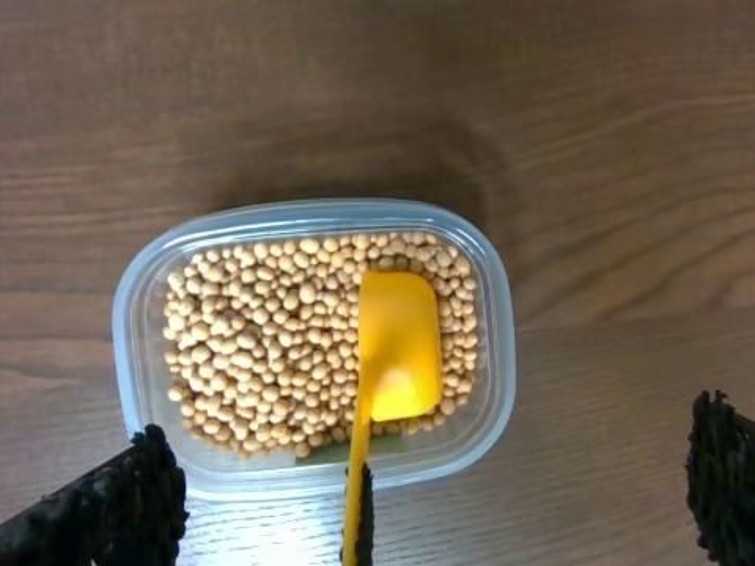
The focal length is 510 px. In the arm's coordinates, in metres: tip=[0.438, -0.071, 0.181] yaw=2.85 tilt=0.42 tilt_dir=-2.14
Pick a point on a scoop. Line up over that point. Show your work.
Scoop: pixel (398, 313)
Spot straight below the gripper: (383, 360)
Offset right in the picture ≈ 0.007 m
Offset up in the picture ≈ 0.019 m
Picture right, in the arm's axes = (cos(yaw), sin(yaw)) = (cos(2.85), sin(2.85)) = (-0.958, 0.287)
Picture up, in the arm's axes = (-sin(yaw), cos(yaw)) = (-0.287, -0.958)
Move = offset right · picture right + offset up · picture up = 0.007 · (-0.958, 0.287) + 0.019 · (-0.287, -0.958) = (-0.012, -0.016) m
Target = tip + move = (0.438, -0.071) + (-0.012, -0.016) = (0.426, -0.087) m
Length of the move = √((-0.012)² + (-0.016)²) = 0.02000 m
Lined up before the move (within 0.02 m)? 0.02000 ≥ 0.02, so no
